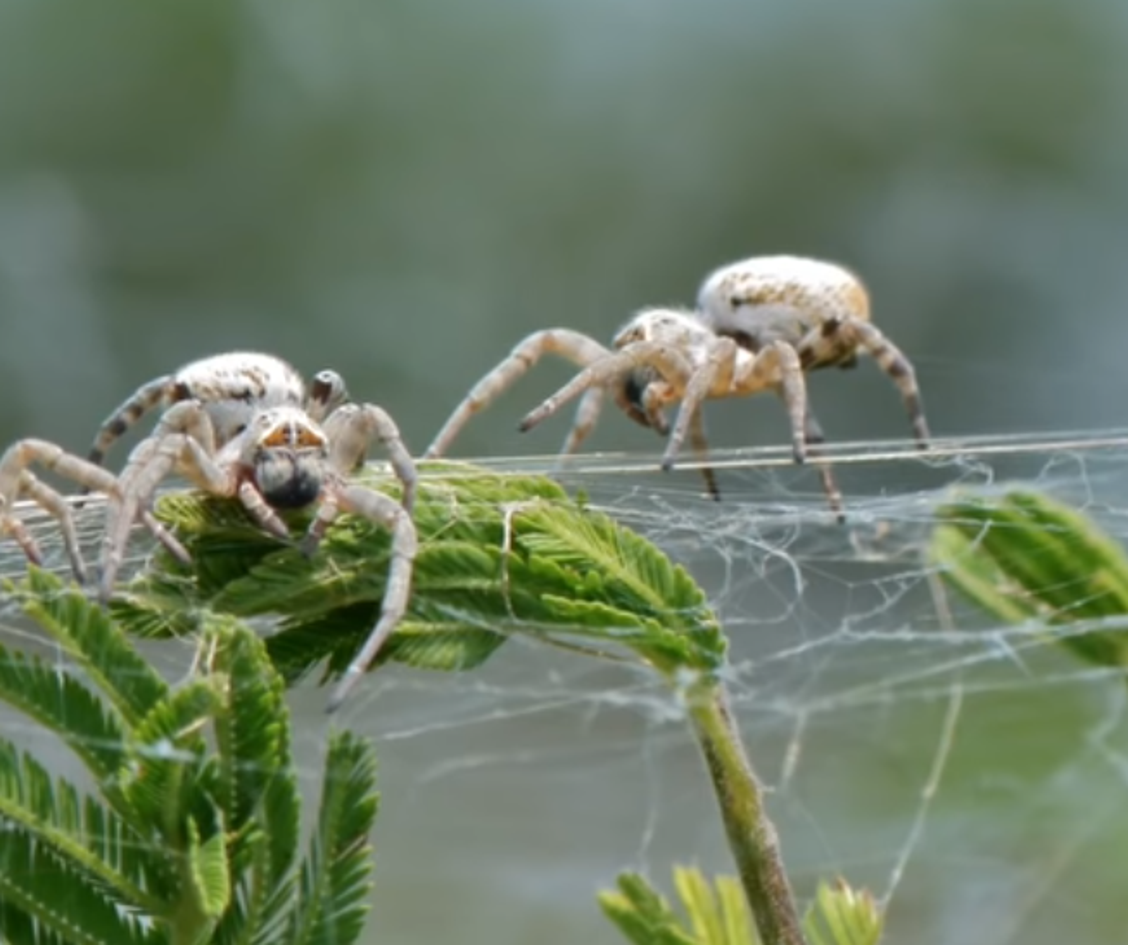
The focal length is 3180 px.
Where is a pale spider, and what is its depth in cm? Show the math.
Position in the image: (712, 356)
Edge pixels: (436, 436), (878, 332)
Apparent span = √((878 − 436)² + (436 − 332)²) = 454 px
Physical span ≈ 1.9 cm
Depth = focal length × physical span / apparent span = 3180 × 1.9 / 454 = 13.3 cm
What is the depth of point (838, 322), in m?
0.142
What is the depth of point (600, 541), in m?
0.085
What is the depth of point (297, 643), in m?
0.085
